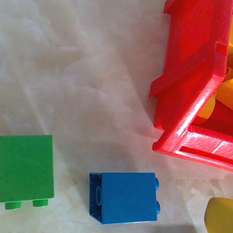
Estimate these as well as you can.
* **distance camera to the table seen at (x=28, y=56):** 6.8 in
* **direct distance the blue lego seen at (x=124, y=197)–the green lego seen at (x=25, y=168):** 2.5 in
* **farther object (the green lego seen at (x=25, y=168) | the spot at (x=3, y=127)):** The spot at (x=3, y=127)
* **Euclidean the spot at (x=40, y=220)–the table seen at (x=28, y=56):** 4.9 in
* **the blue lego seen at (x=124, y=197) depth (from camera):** 5.6 in
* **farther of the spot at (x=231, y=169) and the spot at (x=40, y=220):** The spot at (x=231, y=169)
